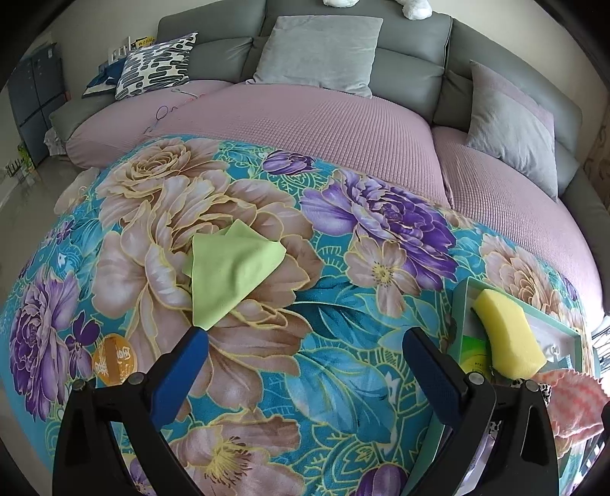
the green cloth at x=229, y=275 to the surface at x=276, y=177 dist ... 0.16 m
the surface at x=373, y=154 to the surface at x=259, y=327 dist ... 0.34 m
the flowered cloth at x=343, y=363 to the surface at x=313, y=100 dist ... 0.57 m
